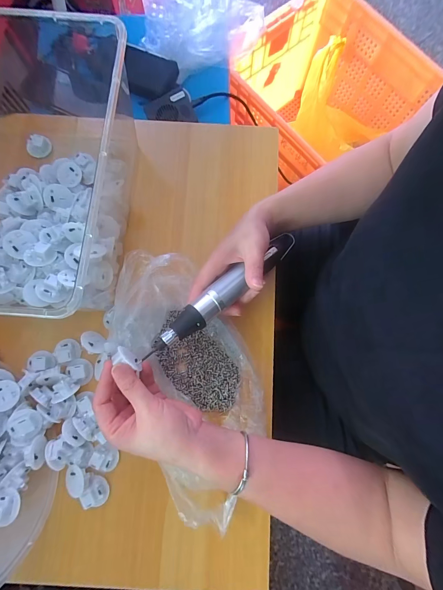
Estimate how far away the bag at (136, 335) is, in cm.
33.4
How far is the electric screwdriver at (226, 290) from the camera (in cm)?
33.2
